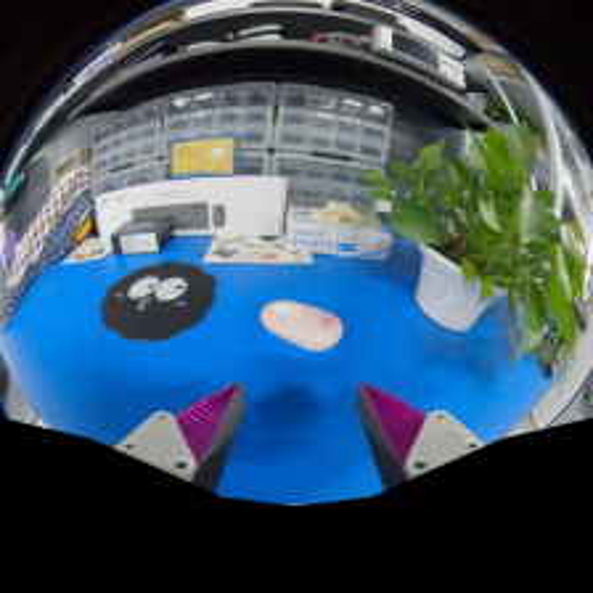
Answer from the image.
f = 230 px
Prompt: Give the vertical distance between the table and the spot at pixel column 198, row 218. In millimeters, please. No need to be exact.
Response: Around 45 mm.

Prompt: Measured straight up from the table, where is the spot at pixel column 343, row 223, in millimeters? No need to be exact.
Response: Around 70 mm.

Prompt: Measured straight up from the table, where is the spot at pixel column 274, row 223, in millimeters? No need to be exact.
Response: Around 36 mm.

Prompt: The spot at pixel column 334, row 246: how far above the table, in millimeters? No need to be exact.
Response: Around 22 mm.

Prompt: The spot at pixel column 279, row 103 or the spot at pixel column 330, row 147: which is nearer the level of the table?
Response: The spot at pixel column 330, row 147.

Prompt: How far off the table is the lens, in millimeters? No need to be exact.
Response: Around 206 mm.

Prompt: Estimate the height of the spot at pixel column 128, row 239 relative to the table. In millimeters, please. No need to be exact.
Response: Around 37 mm.

